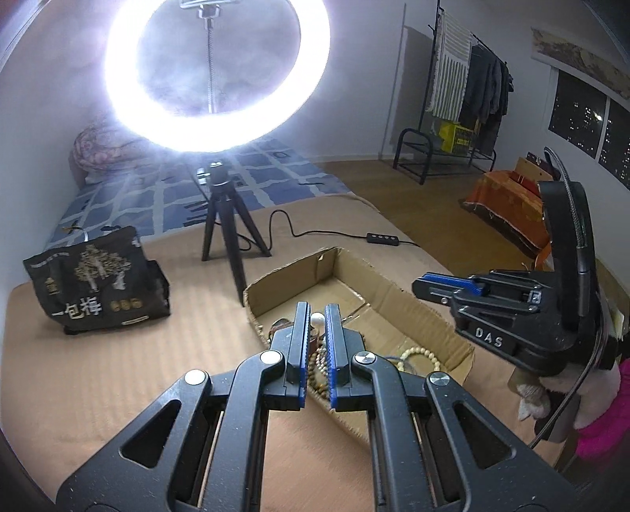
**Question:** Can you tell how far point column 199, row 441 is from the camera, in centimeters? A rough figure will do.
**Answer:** 5 cm

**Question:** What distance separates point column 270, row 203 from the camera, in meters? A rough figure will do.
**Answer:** 0.60 m

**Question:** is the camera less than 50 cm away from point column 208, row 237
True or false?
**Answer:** True

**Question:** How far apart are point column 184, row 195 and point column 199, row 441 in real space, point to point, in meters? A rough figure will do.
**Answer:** 0.70 m

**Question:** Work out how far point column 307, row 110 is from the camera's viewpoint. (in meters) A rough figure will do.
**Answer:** 1.51 m

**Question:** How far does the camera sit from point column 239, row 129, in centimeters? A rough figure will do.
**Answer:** 25 cm

